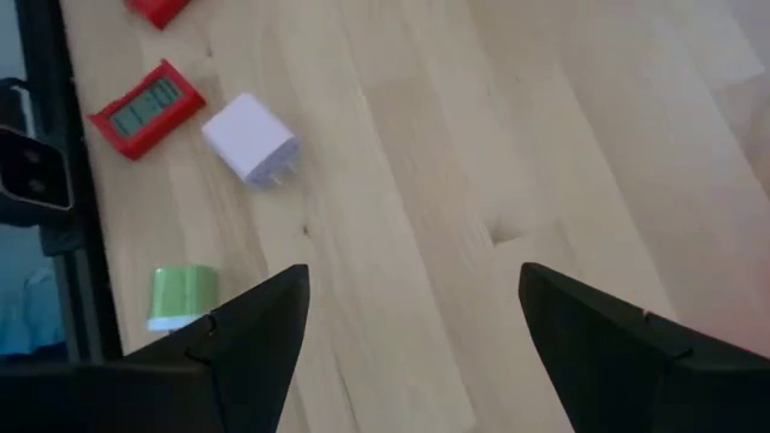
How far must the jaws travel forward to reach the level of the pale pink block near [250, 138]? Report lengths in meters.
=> Looking down the gripper's axis, the fingertips are behind the pale pink block near [250, 138] by 0.139 m.
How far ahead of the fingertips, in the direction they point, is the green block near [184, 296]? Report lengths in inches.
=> Along the gripper's pointing direction, the green block near [184, 296] lies ahead of the fingertips by 3.5 in.
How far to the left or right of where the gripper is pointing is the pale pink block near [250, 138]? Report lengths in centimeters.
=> I need to move sideways to line up with the pale pink block near [250, 138], and the move is 9.0 cm to the left.
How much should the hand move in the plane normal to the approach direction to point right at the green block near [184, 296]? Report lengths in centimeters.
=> In the gripper's own frame, pointing the fingers straight at the green block near [184, 296] calls for a shift of 12.0 cm to the left and 6.2 cm down.
